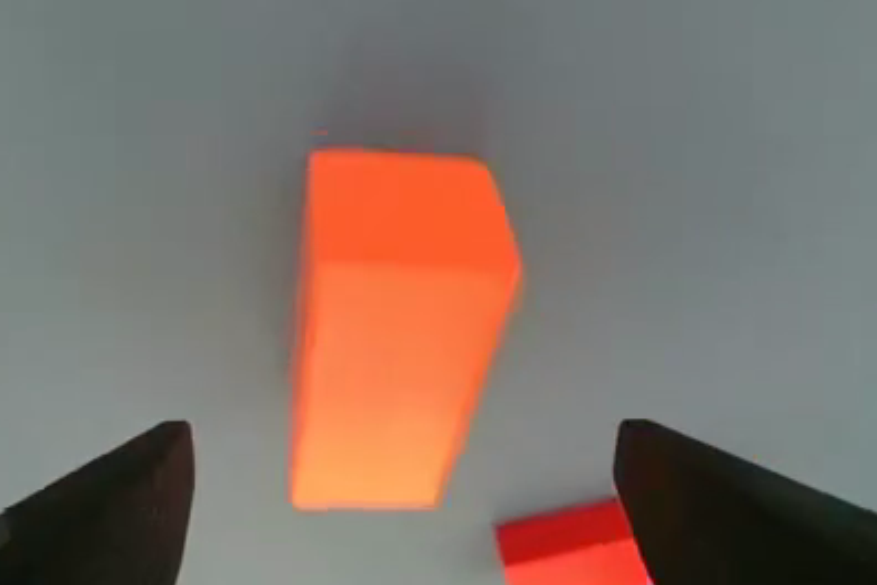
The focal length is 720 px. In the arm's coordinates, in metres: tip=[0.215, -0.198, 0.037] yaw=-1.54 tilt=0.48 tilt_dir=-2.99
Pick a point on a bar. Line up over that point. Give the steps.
Bar: at (393, 333)
Spot straight below the gripper: (392, 401)
Offset right in the image ≈ -0.001 m
Offset up in the image ≈ 0.015 m
Image right, in the arm's axes = (cos(yaw), sin(yaw)) = (cos(-1.54), sin(-1.54)) = (0.031, -1.000)
Image up, in the arm's axes = (-sin(yaw), cos(yaw)) = (1.000, 0.031)
Move = offset right · image right + offset up · image up = -0.001 · (0.031, -1.000) + 0.015 · (1.000, 0.031) = (0.015, 0.001) m
Target = tip + move = (0.215, -0.198) + (0.015, 0.001) = (0.230, -0.197) m
Distance to move = √(0.015² + 0.001²) = 0.015 m
Already lined up (within 0.02 m)? 0.015 < 0.02, so yes
